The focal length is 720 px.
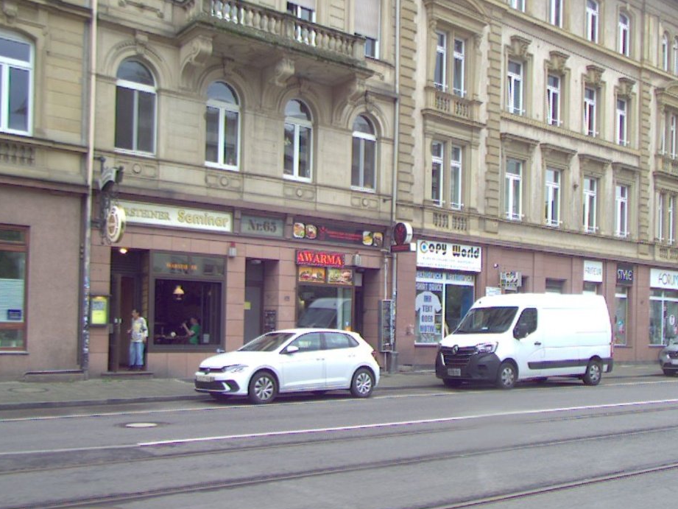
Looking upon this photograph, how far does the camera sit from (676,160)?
110 ft

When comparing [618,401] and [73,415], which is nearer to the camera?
[73,415]

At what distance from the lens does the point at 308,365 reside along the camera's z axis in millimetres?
14486

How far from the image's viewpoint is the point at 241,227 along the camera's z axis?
19.3 meters

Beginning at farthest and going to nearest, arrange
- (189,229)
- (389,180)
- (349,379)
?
(389,180) > (189,229) > (349,379)

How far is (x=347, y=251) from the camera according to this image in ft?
70.0

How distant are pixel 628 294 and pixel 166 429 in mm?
25893

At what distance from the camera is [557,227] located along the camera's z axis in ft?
91.7

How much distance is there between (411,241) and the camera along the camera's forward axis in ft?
75.0

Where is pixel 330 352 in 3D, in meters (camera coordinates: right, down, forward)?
(-0.18, 1.96, 14.93)

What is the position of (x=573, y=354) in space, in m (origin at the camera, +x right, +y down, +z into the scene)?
(6.36, 2.63, 19.86)

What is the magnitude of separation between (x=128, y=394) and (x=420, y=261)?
1165cm

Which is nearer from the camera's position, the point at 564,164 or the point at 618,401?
the point at 618,401

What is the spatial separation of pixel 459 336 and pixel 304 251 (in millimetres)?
4922

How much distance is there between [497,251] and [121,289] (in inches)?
517

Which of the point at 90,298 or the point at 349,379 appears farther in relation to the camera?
the point at 90,298

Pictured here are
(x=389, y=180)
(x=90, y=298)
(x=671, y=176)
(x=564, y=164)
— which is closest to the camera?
(x=90, y=298)

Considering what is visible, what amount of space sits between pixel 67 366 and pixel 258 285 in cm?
600

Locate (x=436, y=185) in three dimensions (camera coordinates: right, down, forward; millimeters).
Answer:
(3205, -2140, 24292)

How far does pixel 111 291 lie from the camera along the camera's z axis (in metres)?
18.8

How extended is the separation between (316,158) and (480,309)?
6.17 m

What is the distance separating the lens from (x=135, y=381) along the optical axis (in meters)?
15.7

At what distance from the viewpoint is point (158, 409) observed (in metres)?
11.5
